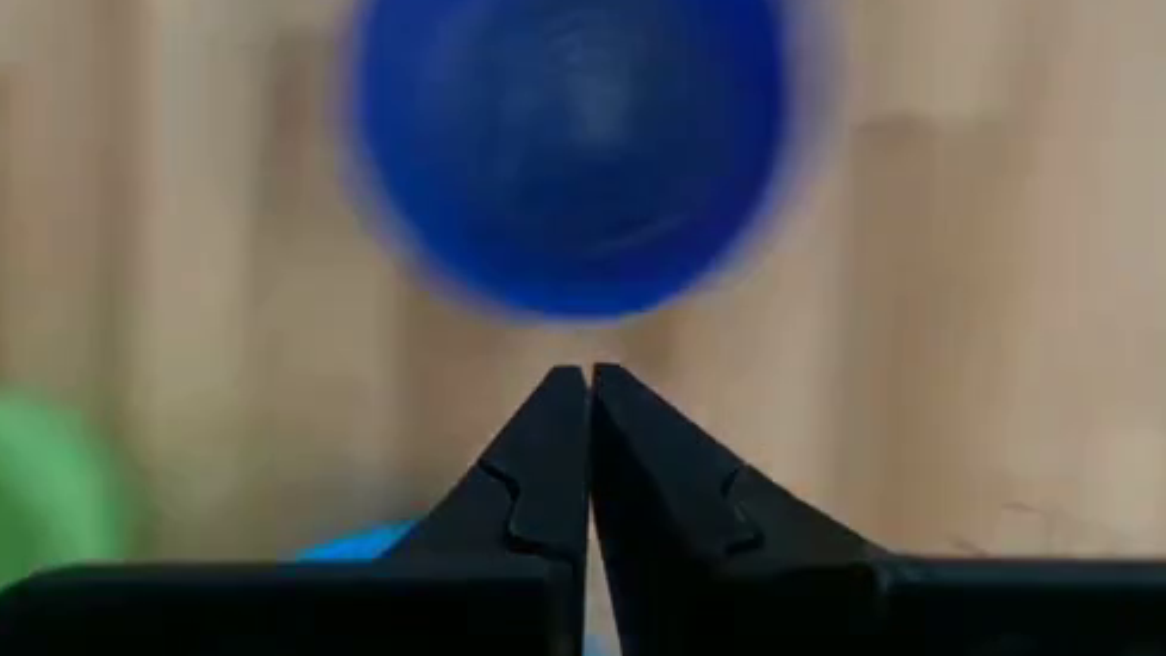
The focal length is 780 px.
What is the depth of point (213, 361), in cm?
25.2
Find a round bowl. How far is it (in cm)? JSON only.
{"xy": [573, 79], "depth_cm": 23.2}
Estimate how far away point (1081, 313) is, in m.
0.225
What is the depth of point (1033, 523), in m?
0.230
